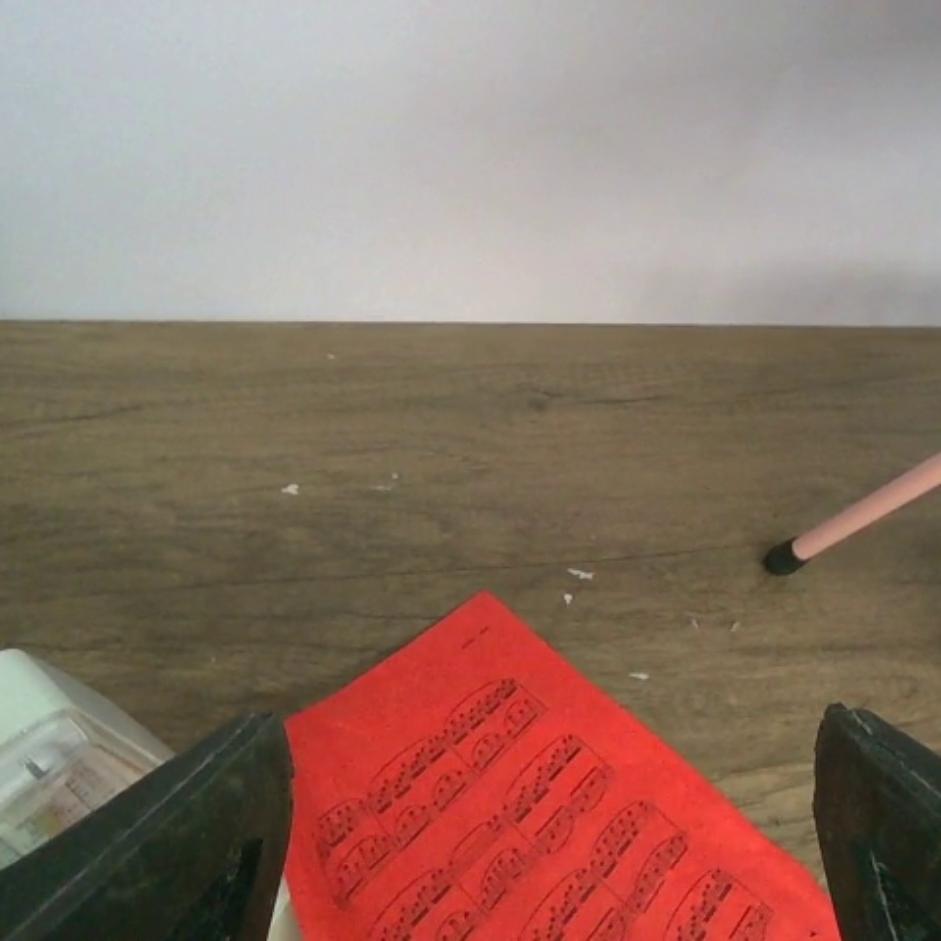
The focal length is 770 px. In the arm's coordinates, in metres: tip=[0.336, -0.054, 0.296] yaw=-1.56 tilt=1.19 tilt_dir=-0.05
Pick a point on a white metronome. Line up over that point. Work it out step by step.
White metronome: at (24, 749)
Where the gripper would land: below the image
Error right in the image ≈ -0.108 m
Error up in the image ≈ 0.032 m
Image right, in the arm's axes = (cos(yaw), sin(yaw)) = (cos(-1.56), sin(-1.56)) = (0.011, -1.000)
Image up, in the arm's axes = (-sin(yaw), cos(yaw)) = (1.000, 0.011)
Move = error right × image right + error up × image up = -0.108 × (0.011, -1.000) + 0.032 × (1.000, 0.011) = (0.031, 0.108) m
New position = tip + move = (0.336, -0.054) + (0.031, 0.108) = (0.367, 0.054) m
Length of the move = √(0.031² + 0.108²) = 0.112 m
Lined up before moving (within 0.02 m)? 0.112 ≥ 0.02, so no
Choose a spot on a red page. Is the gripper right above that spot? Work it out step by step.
Red page: at (483, 798)
Where the gripper would land: below the image
Error right in the image ≈ 0.002 m
Error up in the image ≈ 0.097 m
Image right, in the arm's axes = (cos(yaw), sin(yaw)) = (cos(-1.56), sin(-1.56)) = (0.011, -1.000)
Image up, in the arm's axes = (-sin(yaw), cos(yaw)) = (1.000, 0.011)
Move = error right × image right + error up × image up = 0.002 × (0.011, -1.000) + 0.097 × (1.000, 0.011) = (0.097, -0.001) m
New position = tip + move = (0.336, -0.054) + (0.097, -0.001) = (0.433, -0.055) m
Length of the move = √(0.097² + (-0.001)²) = 0.097 m
Lined up (within 0.02 m)? 0.097 ≥ 0.02, so no
